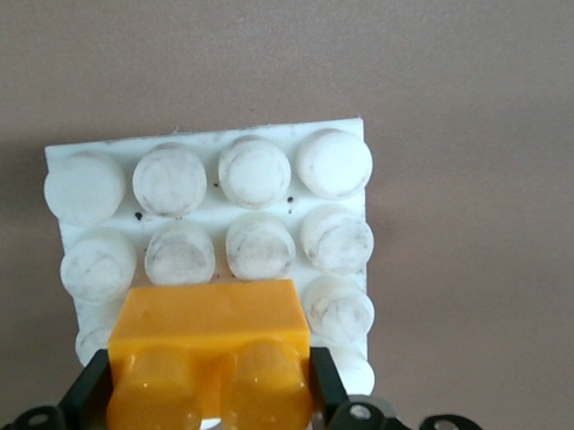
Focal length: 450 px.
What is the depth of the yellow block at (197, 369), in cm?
13.7
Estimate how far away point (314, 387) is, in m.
0.14
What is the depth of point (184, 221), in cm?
17.1
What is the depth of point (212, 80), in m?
0.17
